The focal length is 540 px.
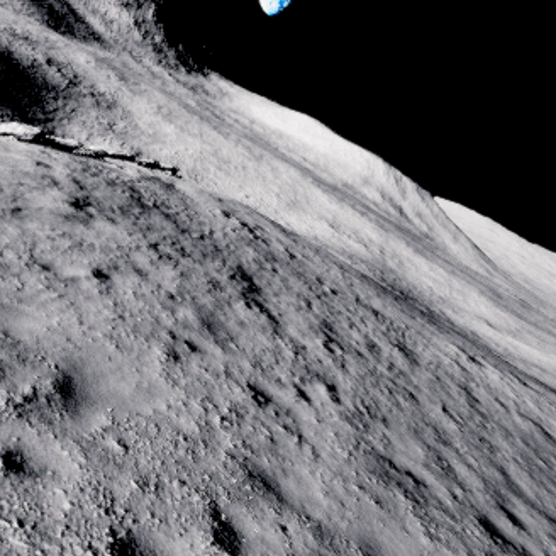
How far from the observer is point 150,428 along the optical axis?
6395 mm

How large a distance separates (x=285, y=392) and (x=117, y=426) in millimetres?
3502

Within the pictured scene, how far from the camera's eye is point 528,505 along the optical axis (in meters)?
9.61

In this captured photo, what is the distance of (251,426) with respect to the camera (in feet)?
24.7

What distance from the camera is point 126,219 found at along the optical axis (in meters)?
14.2

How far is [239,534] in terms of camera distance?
5.45 metres

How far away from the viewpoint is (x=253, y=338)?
10704mm

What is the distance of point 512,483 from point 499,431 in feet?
9.71

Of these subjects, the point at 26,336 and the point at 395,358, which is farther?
the point at 395,358

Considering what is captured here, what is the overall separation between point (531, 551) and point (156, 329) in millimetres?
6770

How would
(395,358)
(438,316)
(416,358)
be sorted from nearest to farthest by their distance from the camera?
(395,358) < (416,358) < (438,316)

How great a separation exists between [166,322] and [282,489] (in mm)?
3865

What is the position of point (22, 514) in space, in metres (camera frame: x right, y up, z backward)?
(-2.00, -1.88, -4.54)

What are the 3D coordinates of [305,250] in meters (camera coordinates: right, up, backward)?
(1.36, 1.23, -24.39)

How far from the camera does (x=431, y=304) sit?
74145 mm

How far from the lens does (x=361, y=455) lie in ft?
27.2

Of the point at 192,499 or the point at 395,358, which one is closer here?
the point at 192,499

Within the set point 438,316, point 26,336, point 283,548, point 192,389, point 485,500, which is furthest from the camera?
point 438,316

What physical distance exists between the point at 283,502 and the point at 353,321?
33.5 ft

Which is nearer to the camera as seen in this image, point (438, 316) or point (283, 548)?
point (283, 548)

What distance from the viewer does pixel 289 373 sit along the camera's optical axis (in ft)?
32.5

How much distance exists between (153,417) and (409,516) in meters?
3.69

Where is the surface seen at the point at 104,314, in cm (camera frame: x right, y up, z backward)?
(-260, -56, -854)
